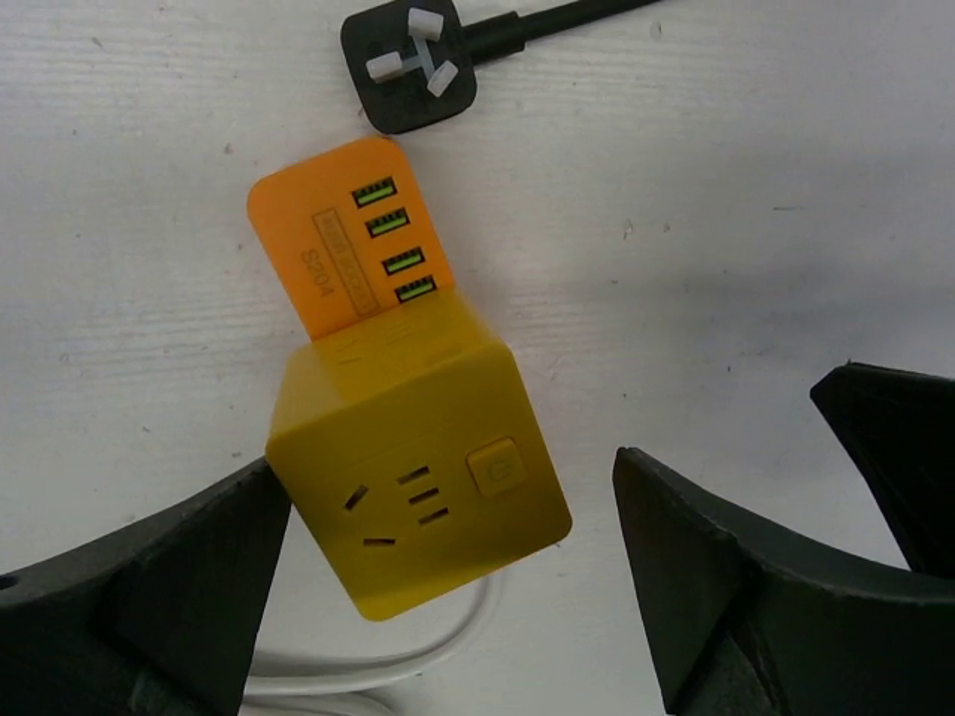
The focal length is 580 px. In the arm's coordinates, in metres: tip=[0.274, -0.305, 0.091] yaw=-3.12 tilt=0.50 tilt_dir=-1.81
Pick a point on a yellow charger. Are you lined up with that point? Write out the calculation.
Yellow charger: pixel (406, 448)
Going straight down, the gripper lands at: (455, 458)
Offset right in the picture ≈ -0.012 m
Offset up in the picture ≈ 0.011 m
Picture right, in the arm's axes = (cos(yaw), sin(yaw)) = (cos(-3.12), sin(-3.12)) = (-1.000, -0.022)
Picture up, in the arm's axes = (-sin(yaw), cos(yaw)) = (0.022, -1.000)
Move = offset right × picture right + offset up × picture up = -0.012 × (-1.000, -0.022) + 0.011 × (0.022, -1.000) = (0.012, -0.011) m
Target = tip + move = (0.274, -0.305) + (0.012, -0.011) = (0.286, -0.316) m
Distance to move = √(0.012² + (-0.011)²) = 0.016 m
Lined up (within 0.02 m)? 0.016 < 0.02, so yes
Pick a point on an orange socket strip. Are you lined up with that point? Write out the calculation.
Orange socket strip: pixel (339, 220)
Going straight down, the gripper lands at: (455, 458)
Offset right in the picture ≈ -0.028 m
Offset up in the picture ≈ 0.055 m
Picture right, in the arm's axes = (cos(yaw), sin(yaw)) = (cos(-3.12), sin(-3.12)) = (-1.000, -0.022)
Picture up, in the arm's axes = (-sin(yaw), cos(yaw)) = (0.022, -1.000)
Move = offset right × picture right + offset up × picture up = -0.028 × (-1.000, -0.022) + 0.055 × (0.022, -1.000) = (0.029, -0.054) m
Target = tip + move = (0.274, -0.305) + (0.029, -0.054) = (0.303, -0.359) m
Distance to move = √(0.029² + (-0.054)²) = 0.061 m
Lined up (within 0.02 m)? 0.061 ≥ 0.02, so no
